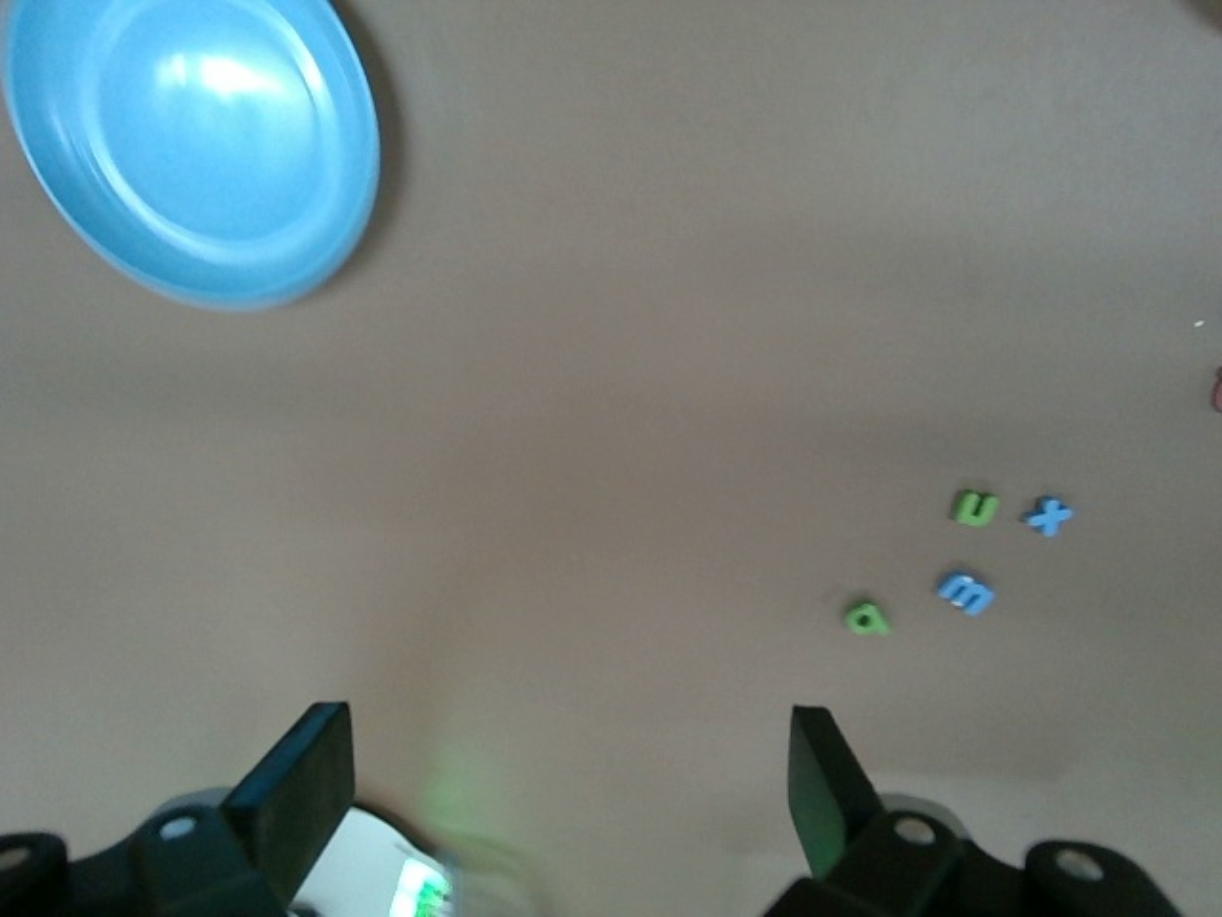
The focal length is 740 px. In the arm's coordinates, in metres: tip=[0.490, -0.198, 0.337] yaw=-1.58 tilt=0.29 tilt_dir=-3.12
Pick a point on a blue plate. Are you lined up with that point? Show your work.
Blue plate: pixel (197, 134)
Going straight down, the gripper lands at: (594, 368)
Gap right in the image ≈ -0.225 m
Gap up in the image ≈ 0.144 m
Image right, in the arm's axes = (cos(yaw), sin(yaw)) = (cos(-1.58), sin(-1.58)) = (-0.009, -1.000)
Image up, in the arm's axes = (-sin(yaw), cos(yaw)) = (1.000, -0.009)
Move = gap right · image right + gap up · image up = -0.225 · (-0.009, -1.000) + 0.144 · (1.000, -0.009) = (0.146, 0.224) m
Target = tip + move = (0.490, -0.198) + (0.146, 0.224) = (0.636, 0.026) m
Distance to move = √(0.146² + 0.224²) = 0.267 m
Lined up (within 0.02 m)? 0.267 ≥ 0.02, so no
